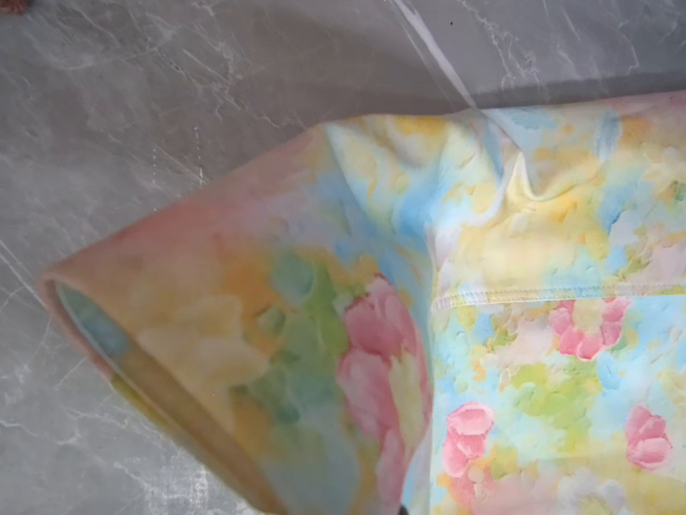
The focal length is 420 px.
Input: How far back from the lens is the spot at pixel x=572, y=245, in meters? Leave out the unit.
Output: 0.193
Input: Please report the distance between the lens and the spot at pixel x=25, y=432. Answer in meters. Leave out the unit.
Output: 0.206
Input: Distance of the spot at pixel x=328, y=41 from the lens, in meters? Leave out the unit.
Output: 0.206
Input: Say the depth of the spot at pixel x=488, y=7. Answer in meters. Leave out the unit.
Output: 0.210
